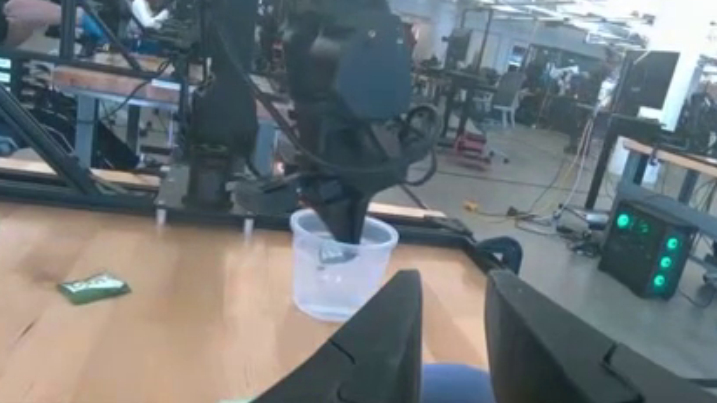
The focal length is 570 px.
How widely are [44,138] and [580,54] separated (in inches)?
194.71

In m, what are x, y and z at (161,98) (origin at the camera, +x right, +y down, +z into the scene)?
(-0.570, -0.299, 1.687)

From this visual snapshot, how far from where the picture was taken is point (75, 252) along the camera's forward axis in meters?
0.578

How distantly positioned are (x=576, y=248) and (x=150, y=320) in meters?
3.764

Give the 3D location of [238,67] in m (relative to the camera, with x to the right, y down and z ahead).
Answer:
(-0.129, -0.146, 0.626)

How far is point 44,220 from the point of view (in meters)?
0.640

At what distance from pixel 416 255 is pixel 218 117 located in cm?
30.5

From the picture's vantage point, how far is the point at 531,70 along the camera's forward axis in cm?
498.0

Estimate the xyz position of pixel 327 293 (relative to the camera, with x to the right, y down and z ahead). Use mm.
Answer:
(-27, 84, 515)

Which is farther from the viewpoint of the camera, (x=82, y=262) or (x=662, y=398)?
(x=82, y=262)

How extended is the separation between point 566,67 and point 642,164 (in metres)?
1.769

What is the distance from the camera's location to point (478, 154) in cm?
490.7

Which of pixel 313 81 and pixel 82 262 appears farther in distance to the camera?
pixel 82 262

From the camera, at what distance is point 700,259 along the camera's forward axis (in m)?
3.446

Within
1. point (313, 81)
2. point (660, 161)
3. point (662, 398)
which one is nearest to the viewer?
point (662, 398)

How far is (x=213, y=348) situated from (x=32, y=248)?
245 mm

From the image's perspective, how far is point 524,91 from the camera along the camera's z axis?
5017mm

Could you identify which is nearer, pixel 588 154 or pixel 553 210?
pixel 553 210

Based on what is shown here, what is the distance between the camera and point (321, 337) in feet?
1.643

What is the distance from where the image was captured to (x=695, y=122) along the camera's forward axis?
3.352m

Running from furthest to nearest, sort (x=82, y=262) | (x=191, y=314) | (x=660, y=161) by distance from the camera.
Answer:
1. (x=660, y=161)
2. (x=82, y=262)
3. (x=191, y=314)

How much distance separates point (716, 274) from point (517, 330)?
12.587 feet

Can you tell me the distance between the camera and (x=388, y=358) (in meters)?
0.069
